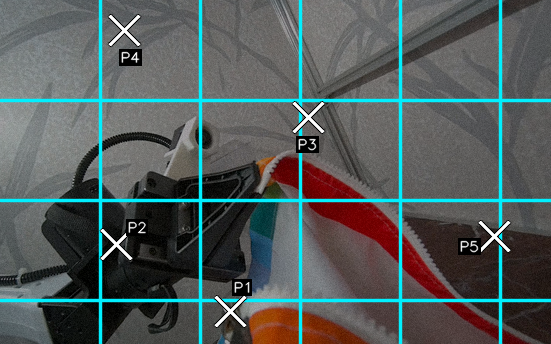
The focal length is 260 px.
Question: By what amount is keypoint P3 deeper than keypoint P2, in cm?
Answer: 61.2 cm

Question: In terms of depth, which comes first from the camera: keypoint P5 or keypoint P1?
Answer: keypoint P1

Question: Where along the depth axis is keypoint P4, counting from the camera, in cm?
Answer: 64.5 cm

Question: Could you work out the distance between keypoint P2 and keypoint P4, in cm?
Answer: 61.9 cm

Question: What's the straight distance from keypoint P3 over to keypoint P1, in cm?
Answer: 78.2 cm

